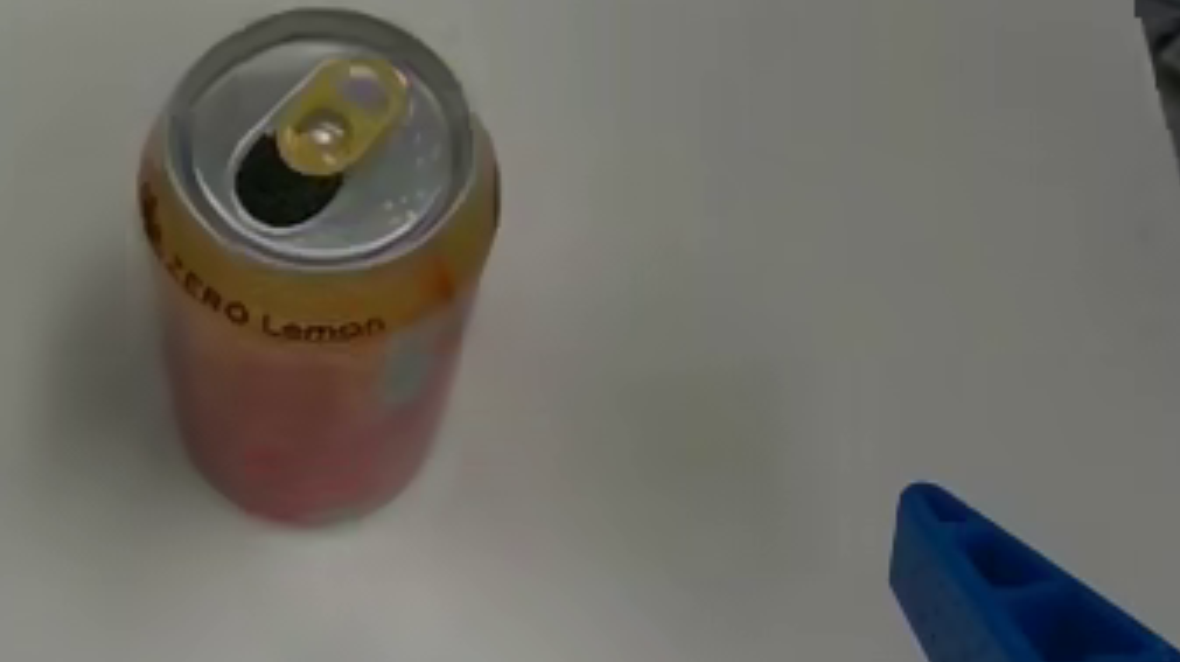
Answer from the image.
[INFO] the can seen at (320, 243) physical width: 57 mm
[INFO] depth to the can seen at (320, 243): 233 mm
